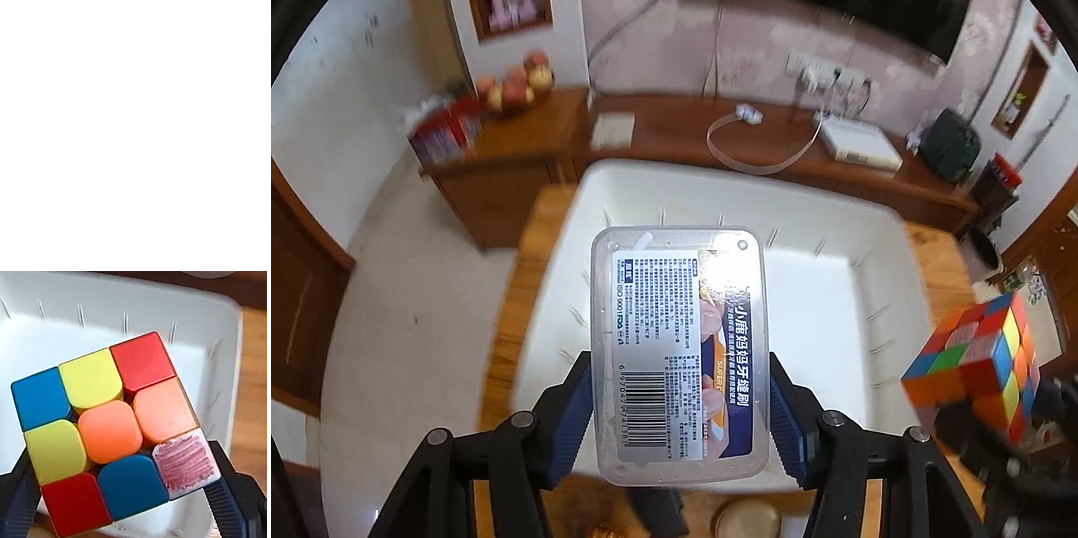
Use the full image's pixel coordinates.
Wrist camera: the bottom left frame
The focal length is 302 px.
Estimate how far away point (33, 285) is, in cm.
35.0
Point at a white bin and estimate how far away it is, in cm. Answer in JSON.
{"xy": [72, 297], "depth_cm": 35.1}
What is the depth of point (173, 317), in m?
0.332
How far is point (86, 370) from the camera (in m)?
0.092
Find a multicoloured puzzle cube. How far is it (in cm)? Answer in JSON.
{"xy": [110, 429], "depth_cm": 8.7}
